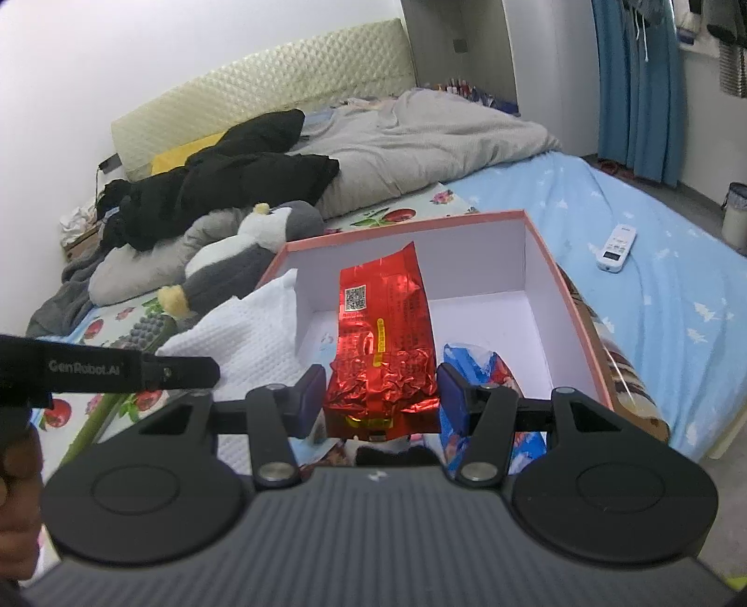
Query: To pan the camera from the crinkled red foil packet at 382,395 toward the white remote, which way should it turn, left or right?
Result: right
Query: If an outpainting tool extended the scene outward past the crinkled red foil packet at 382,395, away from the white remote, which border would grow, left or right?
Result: left
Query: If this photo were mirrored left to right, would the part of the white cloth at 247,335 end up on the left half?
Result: no
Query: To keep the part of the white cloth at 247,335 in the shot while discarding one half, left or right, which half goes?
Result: right
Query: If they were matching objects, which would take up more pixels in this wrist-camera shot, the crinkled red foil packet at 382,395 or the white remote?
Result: the crinkled red foil packet
